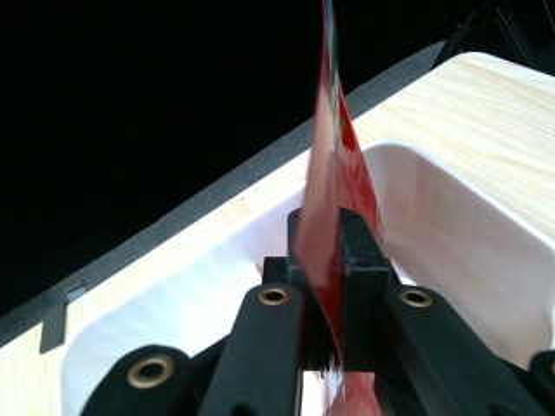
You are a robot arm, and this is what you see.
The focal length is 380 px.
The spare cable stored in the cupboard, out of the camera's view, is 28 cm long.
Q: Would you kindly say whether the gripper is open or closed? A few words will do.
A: Closed on an item
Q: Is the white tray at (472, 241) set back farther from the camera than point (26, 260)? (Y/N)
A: N
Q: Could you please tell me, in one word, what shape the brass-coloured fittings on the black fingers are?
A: Round
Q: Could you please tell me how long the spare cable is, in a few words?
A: 28 cm long
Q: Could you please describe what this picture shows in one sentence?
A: A black gripper holds a thin, shiny, mostly red item above a white container on a light wood-look surface, with a dark background behind.
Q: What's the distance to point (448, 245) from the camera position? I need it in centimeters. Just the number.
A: 24.3
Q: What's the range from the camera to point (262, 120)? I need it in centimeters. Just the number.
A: 119.1
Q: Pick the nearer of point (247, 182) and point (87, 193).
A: point (87, 193)
